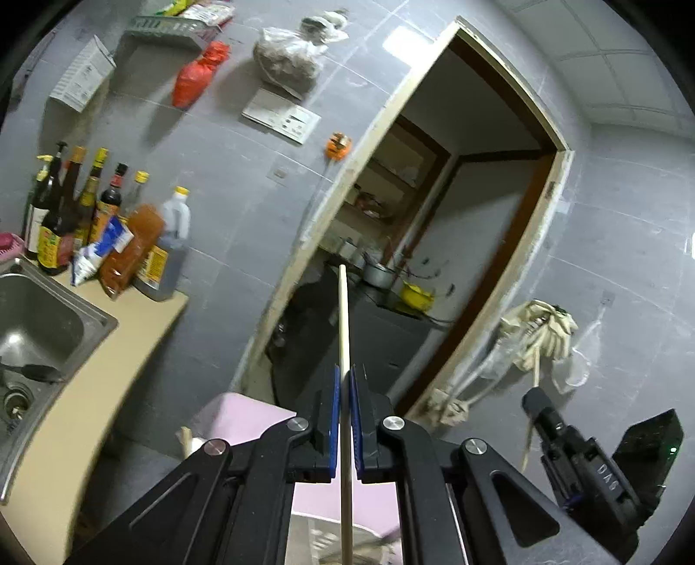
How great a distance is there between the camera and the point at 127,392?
0.279m

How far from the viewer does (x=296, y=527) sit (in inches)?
6.90

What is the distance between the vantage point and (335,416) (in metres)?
0.086

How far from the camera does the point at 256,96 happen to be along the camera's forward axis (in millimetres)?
462

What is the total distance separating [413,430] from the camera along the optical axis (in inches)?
2.93

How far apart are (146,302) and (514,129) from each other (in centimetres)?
181.8

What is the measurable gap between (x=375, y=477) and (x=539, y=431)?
158 mm

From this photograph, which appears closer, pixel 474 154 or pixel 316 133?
pixel 316 133

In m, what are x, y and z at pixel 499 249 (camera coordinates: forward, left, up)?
(0.953, -0.642, 0.221)

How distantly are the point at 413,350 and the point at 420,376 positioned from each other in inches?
11.88

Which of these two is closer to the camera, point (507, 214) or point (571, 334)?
point (571, 334)

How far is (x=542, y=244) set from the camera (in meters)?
0.830

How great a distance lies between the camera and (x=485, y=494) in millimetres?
47

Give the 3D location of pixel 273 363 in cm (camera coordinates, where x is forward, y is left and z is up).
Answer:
(179.3, 48.3, -41.8)

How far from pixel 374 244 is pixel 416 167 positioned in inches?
29.37

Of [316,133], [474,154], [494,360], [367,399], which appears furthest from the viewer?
[474,154]

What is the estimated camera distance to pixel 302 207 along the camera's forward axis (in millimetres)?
611
